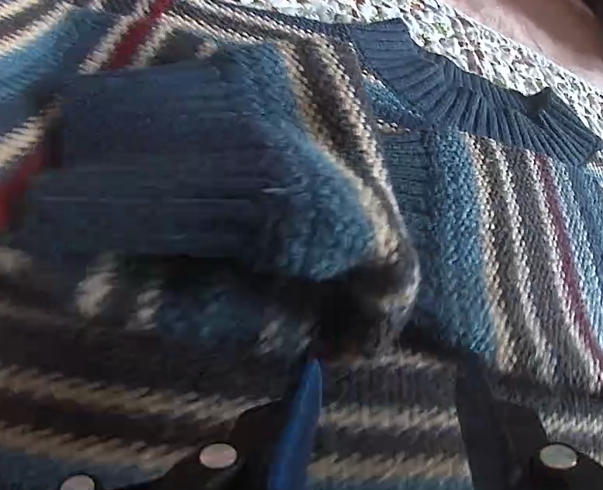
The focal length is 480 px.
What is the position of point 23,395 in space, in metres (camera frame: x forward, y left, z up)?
(0.121, 0.086, -0.043)

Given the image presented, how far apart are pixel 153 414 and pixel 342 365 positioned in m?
0.064

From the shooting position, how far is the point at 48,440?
0.117 meters

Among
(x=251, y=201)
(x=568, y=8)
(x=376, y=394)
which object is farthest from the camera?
(x=568, y=8)

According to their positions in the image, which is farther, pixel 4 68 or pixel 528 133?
pixel 528 133

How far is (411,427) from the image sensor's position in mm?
148

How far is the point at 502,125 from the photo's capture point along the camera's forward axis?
26.1cm

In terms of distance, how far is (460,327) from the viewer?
0.169 meters

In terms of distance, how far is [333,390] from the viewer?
0.150m

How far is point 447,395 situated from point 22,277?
5.94 inches

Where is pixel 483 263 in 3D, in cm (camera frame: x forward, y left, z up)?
(19.2, -7.7, -0.8)

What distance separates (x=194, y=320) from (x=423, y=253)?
96 millimetres

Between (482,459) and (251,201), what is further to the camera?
(251,201)

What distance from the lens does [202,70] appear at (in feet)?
0.583

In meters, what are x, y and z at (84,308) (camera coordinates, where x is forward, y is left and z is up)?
(0.139, 0.070, -0.019)

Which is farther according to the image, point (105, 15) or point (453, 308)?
point (105, 15)

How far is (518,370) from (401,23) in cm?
22.2

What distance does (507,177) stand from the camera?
0.724 feet

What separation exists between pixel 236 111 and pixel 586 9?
2.001 ft

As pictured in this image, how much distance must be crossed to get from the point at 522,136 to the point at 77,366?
10.32 inches

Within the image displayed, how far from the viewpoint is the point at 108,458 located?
120 mm

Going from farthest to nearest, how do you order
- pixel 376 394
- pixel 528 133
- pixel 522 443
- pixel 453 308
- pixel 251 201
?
pixel 528 133 → pixel 453 308 → pixel 376 394 → pixel 251 201 → pixel 522 443

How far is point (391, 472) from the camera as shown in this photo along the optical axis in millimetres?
138
